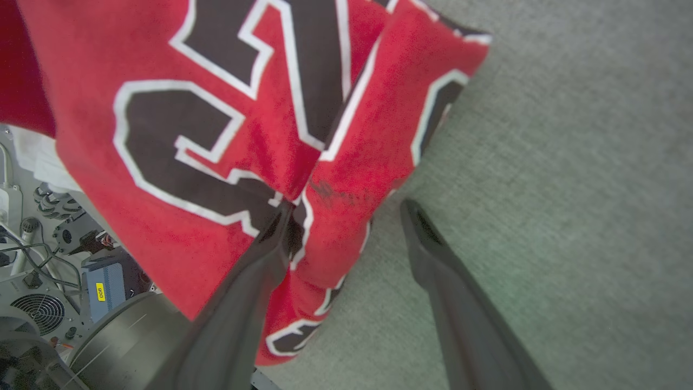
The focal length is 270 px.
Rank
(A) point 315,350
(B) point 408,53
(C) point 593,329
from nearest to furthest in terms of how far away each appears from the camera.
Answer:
(B) point 408,53, (C) point 593,329, (A) point 315,350

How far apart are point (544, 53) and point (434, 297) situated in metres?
0.08

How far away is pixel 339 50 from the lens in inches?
3.19

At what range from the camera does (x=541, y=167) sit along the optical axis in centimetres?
8.0

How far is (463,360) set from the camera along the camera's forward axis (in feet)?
0.19

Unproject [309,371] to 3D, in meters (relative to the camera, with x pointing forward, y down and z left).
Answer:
(0.127, 0.088, 0.017)

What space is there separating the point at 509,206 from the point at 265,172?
0.273 feet

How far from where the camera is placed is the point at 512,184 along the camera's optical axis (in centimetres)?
8.2

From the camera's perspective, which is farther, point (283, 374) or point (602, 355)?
point (283, 374)

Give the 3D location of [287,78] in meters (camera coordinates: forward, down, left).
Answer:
(0.086, -0.036, 0.018)

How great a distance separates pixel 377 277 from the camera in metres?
0.10

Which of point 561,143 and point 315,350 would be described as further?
point 315,350

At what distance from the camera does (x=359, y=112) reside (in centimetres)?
7.1

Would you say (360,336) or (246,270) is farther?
(360,336)

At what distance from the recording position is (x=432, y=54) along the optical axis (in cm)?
6.4

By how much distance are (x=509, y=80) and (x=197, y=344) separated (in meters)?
0.11

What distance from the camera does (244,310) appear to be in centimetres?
6.5

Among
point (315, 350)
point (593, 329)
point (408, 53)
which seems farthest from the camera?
point (315, 350)

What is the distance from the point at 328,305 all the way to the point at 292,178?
53mm

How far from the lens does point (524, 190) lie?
0.269 ft

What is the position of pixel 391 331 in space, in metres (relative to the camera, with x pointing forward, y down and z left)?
(0.106, 0.057, -0.019)

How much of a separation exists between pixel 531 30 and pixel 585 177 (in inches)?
1.83

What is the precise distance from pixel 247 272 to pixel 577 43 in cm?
11.3
